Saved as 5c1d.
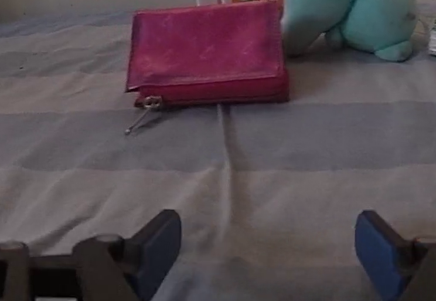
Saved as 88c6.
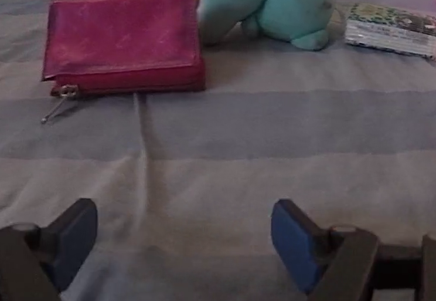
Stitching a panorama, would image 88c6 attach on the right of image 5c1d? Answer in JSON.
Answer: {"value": "yes"}
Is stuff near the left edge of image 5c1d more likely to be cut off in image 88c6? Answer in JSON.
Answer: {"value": "yes"}
